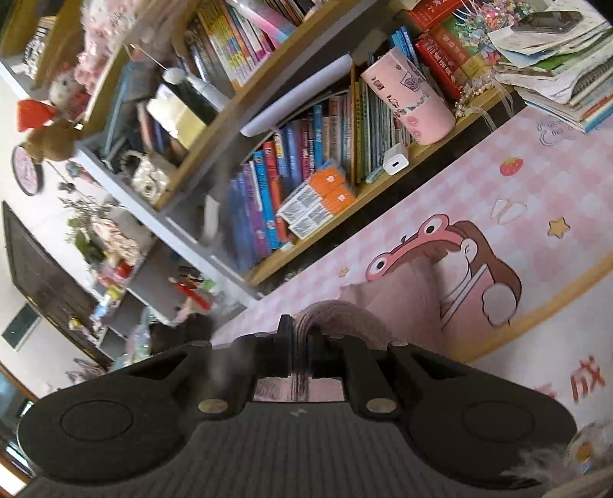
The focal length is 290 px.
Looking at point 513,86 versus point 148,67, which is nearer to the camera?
point 513,86

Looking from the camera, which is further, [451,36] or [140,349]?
[140,349]

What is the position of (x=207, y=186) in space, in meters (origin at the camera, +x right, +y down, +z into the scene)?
(-0.225, -0.174, 0.684)

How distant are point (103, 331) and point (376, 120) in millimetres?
1465

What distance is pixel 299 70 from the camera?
480 mm

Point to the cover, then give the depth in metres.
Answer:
(498, 184), 0.287 metres

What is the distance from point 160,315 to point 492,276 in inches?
38.08

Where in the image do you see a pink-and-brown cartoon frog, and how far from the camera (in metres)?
[455,264], 0.276 metres

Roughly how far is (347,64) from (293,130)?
0.187 m

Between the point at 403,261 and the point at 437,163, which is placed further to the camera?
the point at 437,163

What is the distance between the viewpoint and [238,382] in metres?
0.066

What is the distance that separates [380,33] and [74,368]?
303.7cm

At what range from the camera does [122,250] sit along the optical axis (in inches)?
26.73

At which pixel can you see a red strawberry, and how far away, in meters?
(510, 166), 0.282 meters

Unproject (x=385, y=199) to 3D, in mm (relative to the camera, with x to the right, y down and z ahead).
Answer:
(170, -107, 526)

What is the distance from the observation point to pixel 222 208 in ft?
2.042

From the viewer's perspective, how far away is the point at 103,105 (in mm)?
486

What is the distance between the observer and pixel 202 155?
54.9cm

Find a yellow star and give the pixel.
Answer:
(558,227)

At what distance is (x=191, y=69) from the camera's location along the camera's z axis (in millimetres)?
461

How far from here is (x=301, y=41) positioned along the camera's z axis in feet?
1.246
